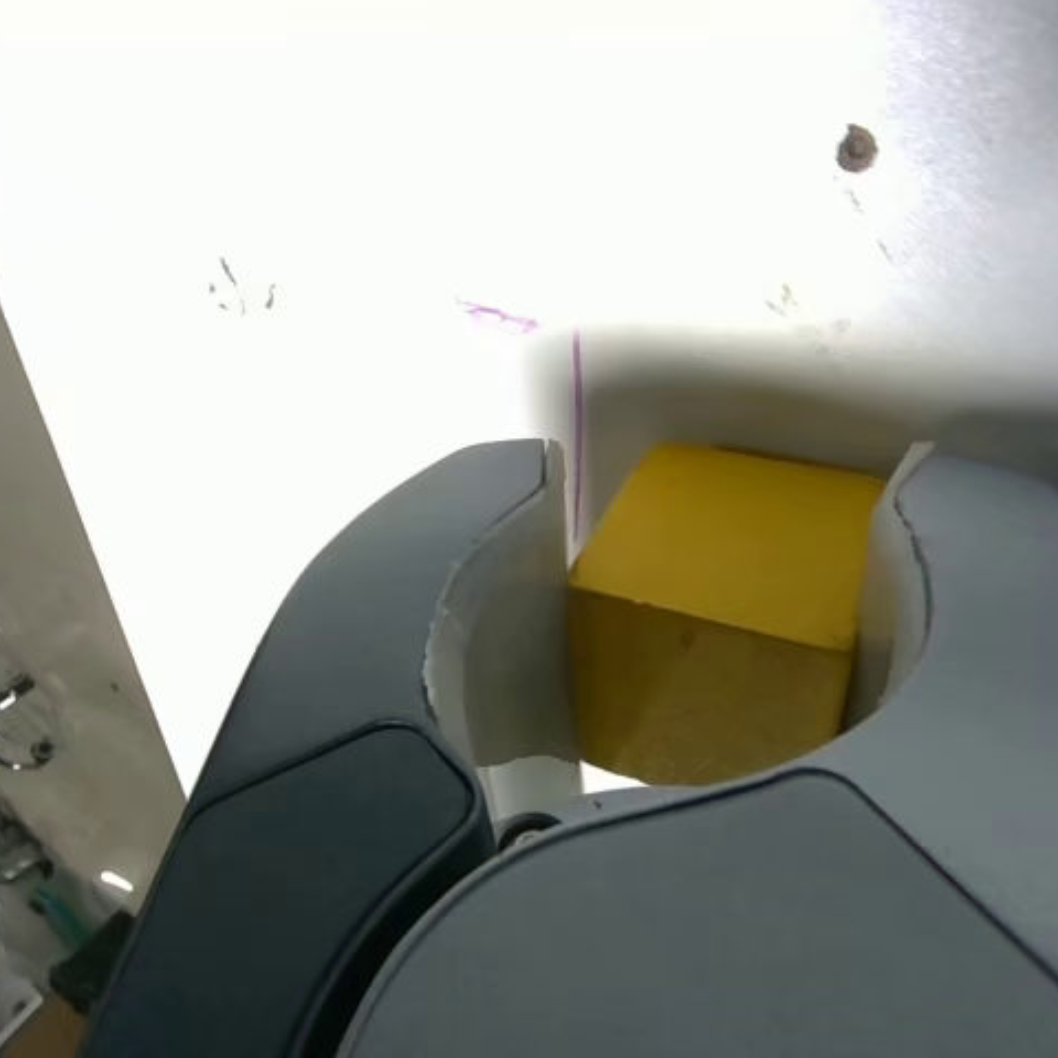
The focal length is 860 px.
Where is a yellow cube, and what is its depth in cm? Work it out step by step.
Pixel: (717, 574)
Edge pixels: (569, 594), (853, 645)
Size in the image = √((853 − 569)² + (645 − 594)²) = 289 px
Actual size ≈ 3.7 cm
Distance = focal length × actual size / size in the image = 860 × 3.7 / 289 = 11.0 cm
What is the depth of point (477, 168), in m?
0.14
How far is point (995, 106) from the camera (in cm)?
10.6
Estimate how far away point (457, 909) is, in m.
0.06
